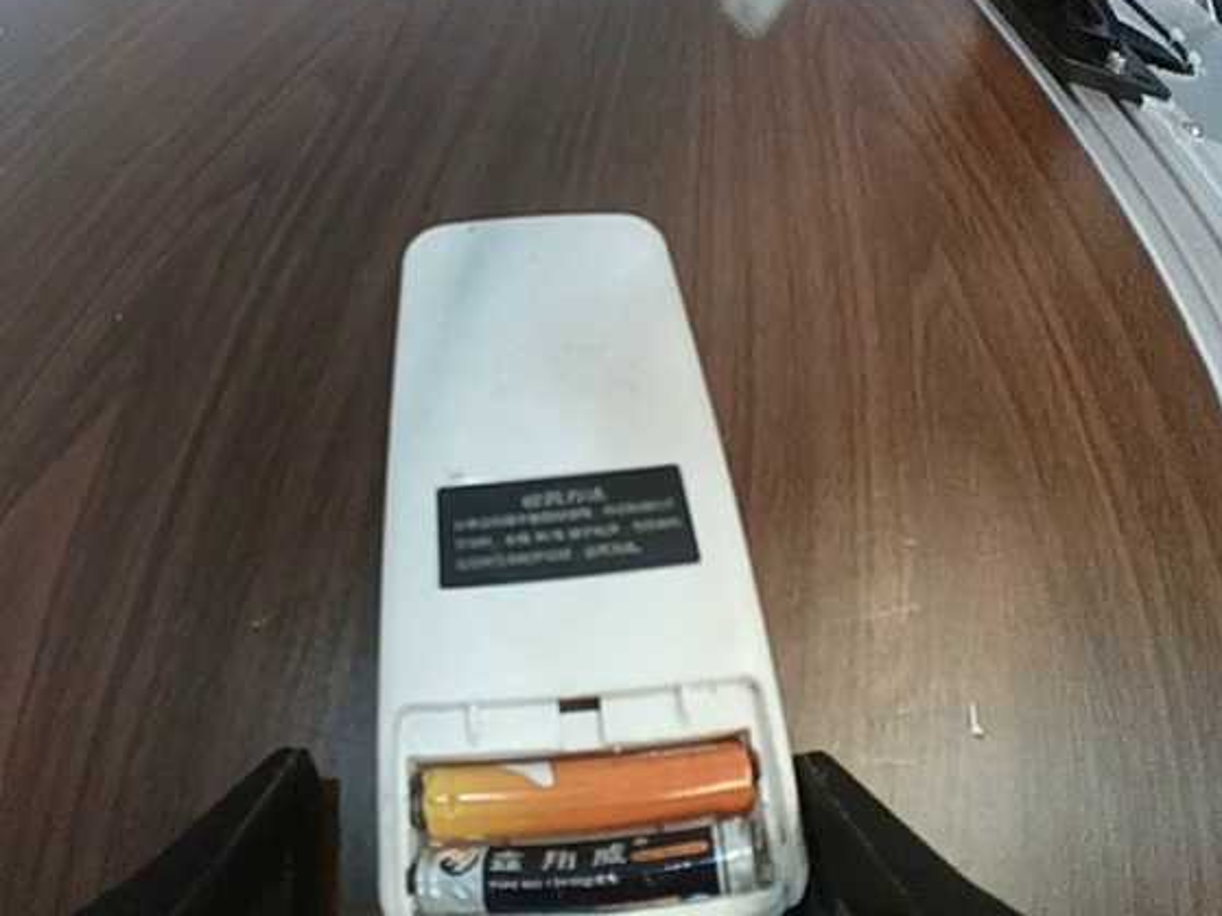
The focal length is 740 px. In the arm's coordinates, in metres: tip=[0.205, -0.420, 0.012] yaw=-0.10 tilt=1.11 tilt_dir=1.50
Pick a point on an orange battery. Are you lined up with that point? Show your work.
Orange battery: at (576, 794)
Spot straight below the gripper: (550, 792)
Offset right in the image: about 0.003 m
Offset up in the image: about -0.003 m
Image right, in the arm's axes = (cos(yaw), sin(yaw)) = (cos(-0.10), sin(-0.10)) = (0.995, -0.100)
Image up, in the arm's axes = (-sin(yaw), cos(yaw)) = (0.100, 0.995)
Move = offset right * image right + offset up * image up = 0.003 * (0.995, -0.100) + (-0.003) * (0.100, 0.995) = (0.003, -0.003) m
Target = tip + move = (0.205, -0.420) + (0.003, -0.003) = (0.208, -0.423) m
Length of the move = sqrt(0.003^2 + (-0.003)^2) = 0.004 m
Lined up (within 0.02 m)? 0.004 < 0.02, so yes
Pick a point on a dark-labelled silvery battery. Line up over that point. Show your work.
Dark-labelled silvery battery: at (711, 860)
Spot straight below the gripper: (550, 792)
Offset right in the image: about 0.020 m
Offset up in the image: about -0.012 m
Image right, in the arm's axes = (cos(yaw), sin(yaw)) = (cos(-0.10), sin(-0.10)) = (0.995, -0.100)
Image up, in the arm's axes = (-sin(yaw), cos(yaw)) = (0.100, 0.995)
Move = offset right * image right + offset up * image up = 0.020 * (0.995, -0.100) + (-0.012) * (0.100, 0.995) = (0.019, -0.014) m
Target = tip + move = (0.205, -0.420) + (0.019, -0.014) = (0.224, -0.434) m
Length of the move = sqrt(0.019^2 + (-0.014)^2) = 0.024 m
Lined up before the move (within 0.02 m)? 0.024 >= 0.02, so no
